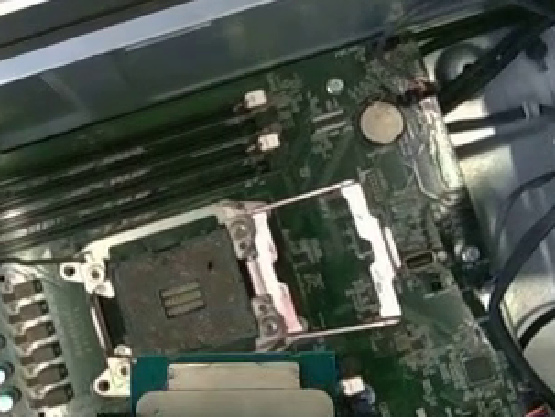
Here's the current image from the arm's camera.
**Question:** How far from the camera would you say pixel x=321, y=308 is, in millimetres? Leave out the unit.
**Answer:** 346

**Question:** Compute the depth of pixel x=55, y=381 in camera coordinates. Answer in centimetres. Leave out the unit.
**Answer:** 32.9

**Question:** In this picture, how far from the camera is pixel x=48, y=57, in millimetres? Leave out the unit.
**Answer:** 190

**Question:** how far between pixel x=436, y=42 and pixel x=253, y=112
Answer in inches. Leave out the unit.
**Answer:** 4.1

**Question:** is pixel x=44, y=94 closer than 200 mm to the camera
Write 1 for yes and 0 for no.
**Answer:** 0

